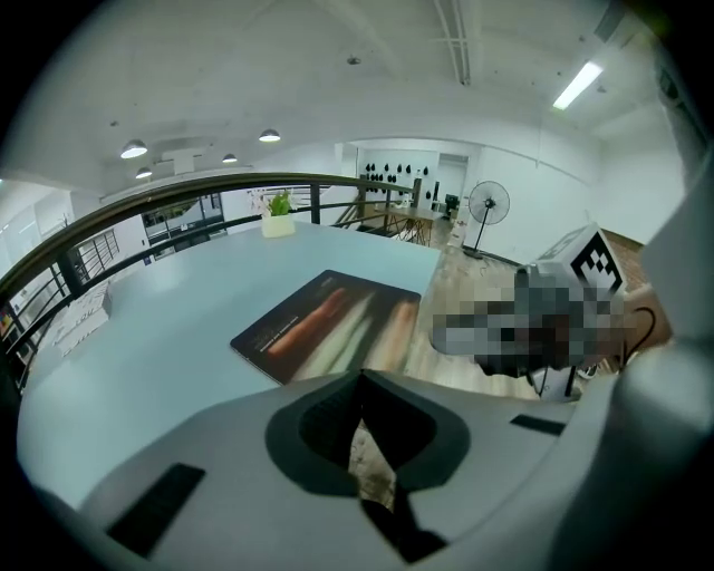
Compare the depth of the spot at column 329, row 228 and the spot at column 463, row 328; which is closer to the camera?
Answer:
spot at column 463, row 328
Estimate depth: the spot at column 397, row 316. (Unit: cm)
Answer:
24.3
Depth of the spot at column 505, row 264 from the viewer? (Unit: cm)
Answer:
258.1
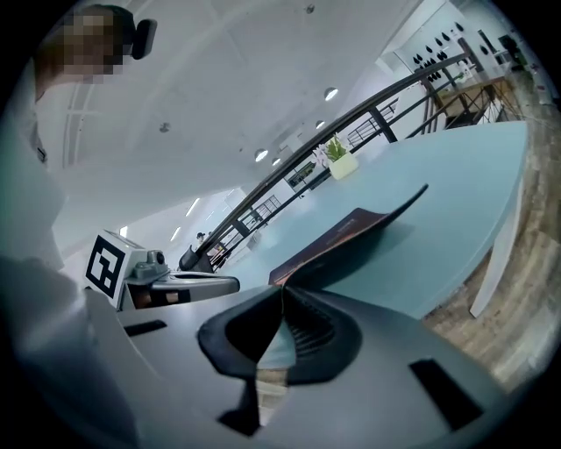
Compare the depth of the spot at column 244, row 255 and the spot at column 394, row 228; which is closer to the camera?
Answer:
spot at column 394, row 228
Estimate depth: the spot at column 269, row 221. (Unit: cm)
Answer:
102.8
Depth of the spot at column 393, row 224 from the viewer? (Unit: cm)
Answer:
14.6
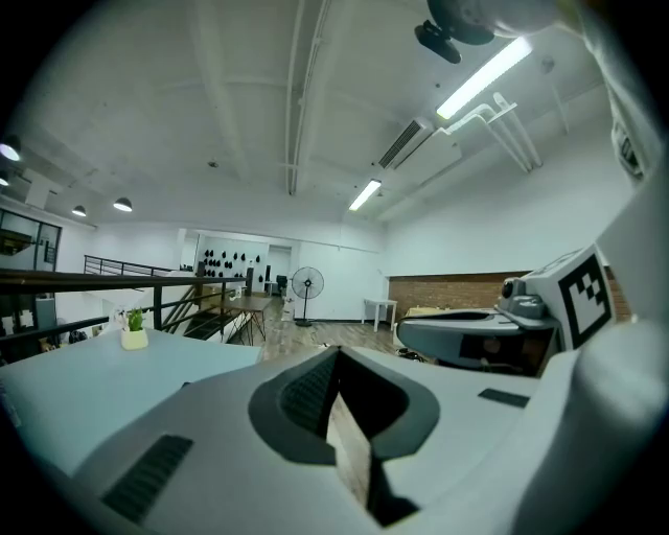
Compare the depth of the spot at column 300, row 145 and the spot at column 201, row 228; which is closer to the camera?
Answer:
spot at column 300, row 145
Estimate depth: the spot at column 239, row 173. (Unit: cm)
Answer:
317.4
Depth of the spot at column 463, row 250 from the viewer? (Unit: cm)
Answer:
219.4
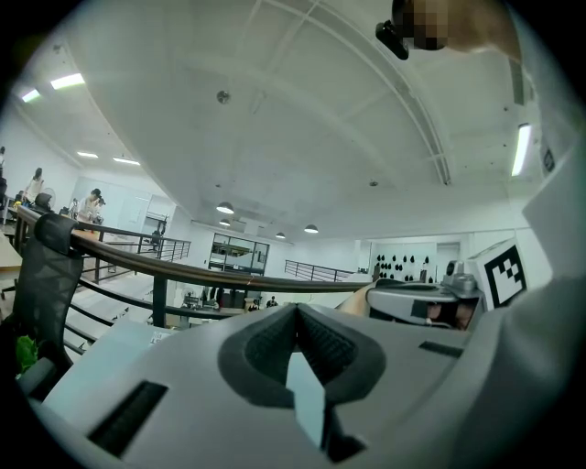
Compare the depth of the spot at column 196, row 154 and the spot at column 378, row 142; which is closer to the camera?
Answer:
spot at column 378, row 142
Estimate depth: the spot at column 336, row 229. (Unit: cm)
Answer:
521.8
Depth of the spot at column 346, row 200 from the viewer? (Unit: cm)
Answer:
475.8
